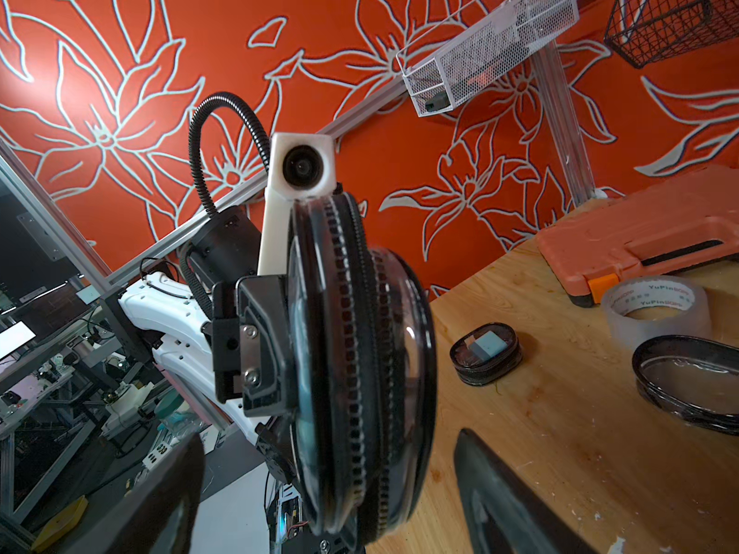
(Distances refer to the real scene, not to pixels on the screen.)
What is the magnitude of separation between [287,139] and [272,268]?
71 mm

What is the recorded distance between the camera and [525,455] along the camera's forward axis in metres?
0.40

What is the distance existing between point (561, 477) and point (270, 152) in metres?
0.42

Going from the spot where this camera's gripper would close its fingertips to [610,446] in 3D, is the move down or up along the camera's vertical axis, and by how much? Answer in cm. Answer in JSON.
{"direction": "down", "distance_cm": 11.9}

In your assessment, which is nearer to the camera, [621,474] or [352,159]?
[621,474]

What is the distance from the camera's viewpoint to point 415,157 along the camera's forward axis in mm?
715

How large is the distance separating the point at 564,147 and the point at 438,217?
32.9cm

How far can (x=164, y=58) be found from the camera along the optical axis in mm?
532

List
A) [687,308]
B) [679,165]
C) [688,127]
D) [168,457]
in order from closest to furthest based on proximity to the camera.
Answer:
[168,457], [687,308], [688,127], [679,165]

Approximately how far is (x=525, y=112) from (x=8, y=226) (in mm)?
1192

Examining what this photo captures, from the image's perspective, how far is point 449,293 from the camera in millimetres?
751

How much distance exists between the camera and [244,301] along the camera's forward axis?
0.15 meters

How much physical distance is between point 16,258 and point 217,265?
0.75 meters

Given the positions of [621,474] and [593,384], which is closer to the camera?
[621,474]

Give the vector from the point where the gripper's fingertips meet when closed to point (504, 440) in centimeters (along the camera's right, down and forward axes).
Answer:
(17.8, 14.4, 32.6)

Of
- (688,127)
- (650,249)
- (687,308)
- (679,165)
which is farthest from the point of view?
(679,165)

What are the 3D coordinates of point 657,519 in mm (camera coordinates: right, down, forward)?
(248, 197, 311)

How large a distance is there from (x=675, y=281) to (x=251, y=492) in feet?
2.29

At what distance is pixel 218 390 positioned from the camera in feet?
0.59

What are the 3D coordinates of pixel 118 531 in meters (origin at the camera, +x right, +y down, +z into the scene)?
(-0.050, 0.047, 0.056)

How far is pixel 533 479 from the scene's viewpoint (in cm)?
37.3

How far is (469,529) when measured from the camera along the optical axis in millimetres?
95

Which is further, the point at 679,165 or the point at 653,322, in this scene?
the point at 679,165

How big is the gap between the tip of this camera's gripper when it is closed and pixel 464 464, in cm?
4.0

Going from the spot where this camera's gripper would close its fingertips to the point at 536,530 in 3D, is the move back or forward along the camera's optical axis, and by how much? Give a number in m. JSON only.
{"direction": "back", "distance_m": 0.029}

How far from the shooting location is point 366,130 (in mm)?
670

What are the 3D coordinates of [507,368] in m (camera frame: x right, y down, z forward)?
(0.201, 0.127, 0.497)
